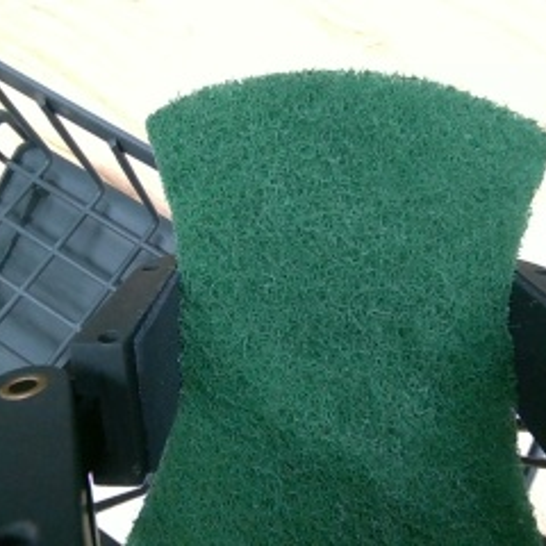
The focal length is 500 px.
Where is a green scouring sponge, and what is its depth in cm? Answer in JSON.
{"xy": [351, 178], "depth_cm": 7.8}
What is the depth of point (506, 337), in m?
0.09
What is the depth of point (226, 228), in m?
0.08
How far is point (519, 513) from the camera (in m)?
0.08
